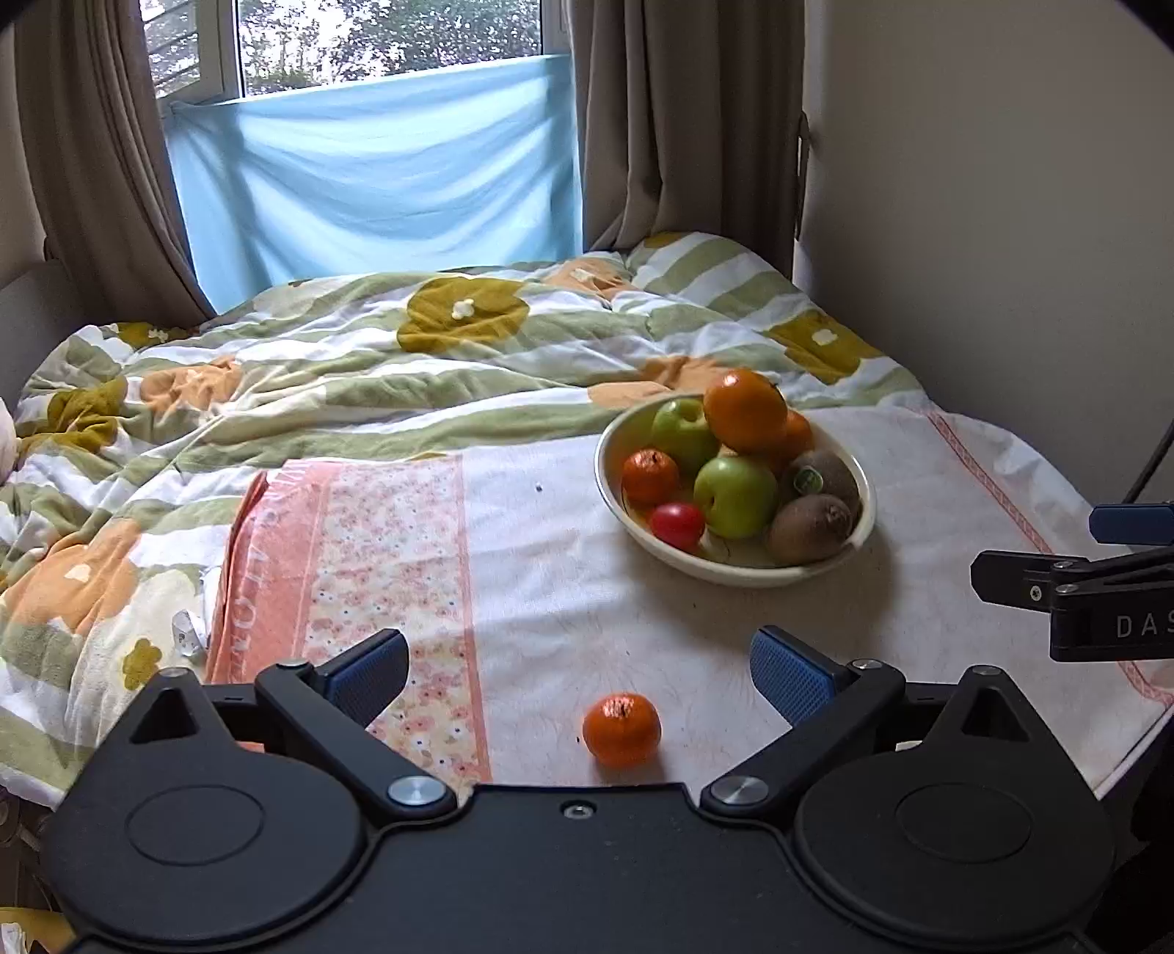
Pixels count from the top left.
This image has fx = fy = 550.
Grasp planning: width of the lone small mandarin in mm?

The estimated width of the lone small mandarin is 37 millimeters.

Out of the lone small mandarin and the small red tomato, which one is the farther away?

From the camera's viewpoint, the farther of the lone small mandarin and the small red tomato is the small red tomato.

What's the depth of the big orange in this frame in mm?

The camera's distance to the big orange comes out to 327 millimeters.

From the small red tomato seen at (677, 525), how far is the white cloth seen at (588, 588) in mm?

Straight-line distance, the small red tomato to the white cloth: 67 millimeters.

